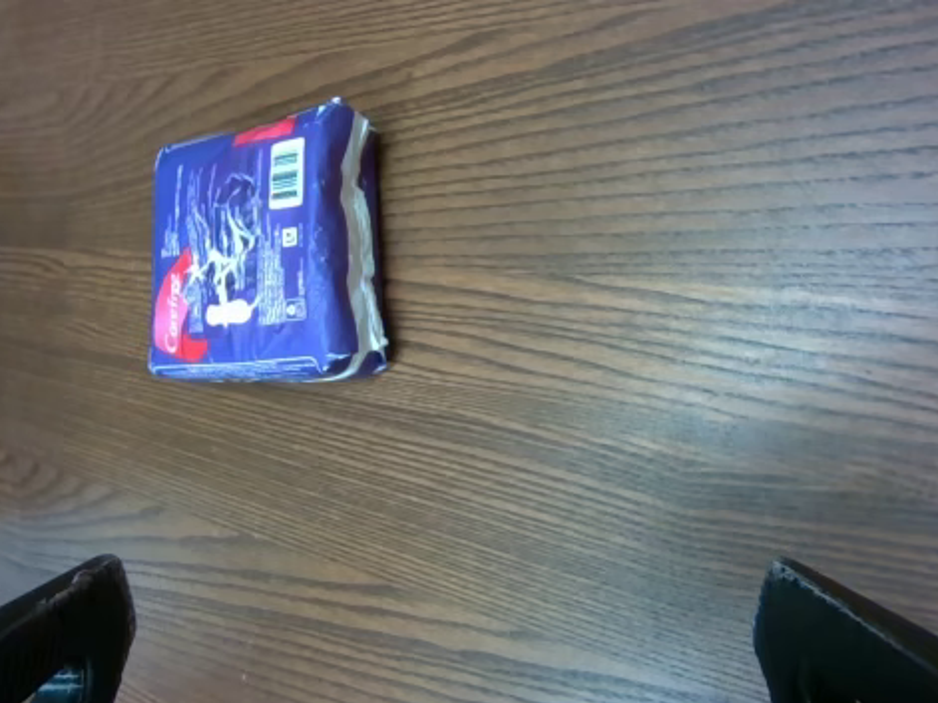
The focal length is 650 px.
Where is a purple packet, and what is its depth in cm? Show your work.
Pixel: (267, 208)
Edges: (268, 126), (268, 379)
Span in pixels = 379 − 126 = 253 px
True span ≈ 12.2 cm
Depth = focal length × true span / span in pixels = 650 × 12.2 / 253 = 31.3 cm
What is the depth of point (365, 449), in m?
0.34
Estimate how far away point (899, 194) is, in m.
0.24
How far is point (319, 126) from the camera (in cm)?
30.0
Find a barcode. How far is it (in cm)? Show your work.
Pixel: (289, 150)
Edges: (286, 140), (286, 208)
Span in pixels = 208 − 140 = 68 px
True span ≈ 3.3 cm
Depth = focal length × true span / span in pixels = 650 × 3.3 / 68 = 31.5 cm
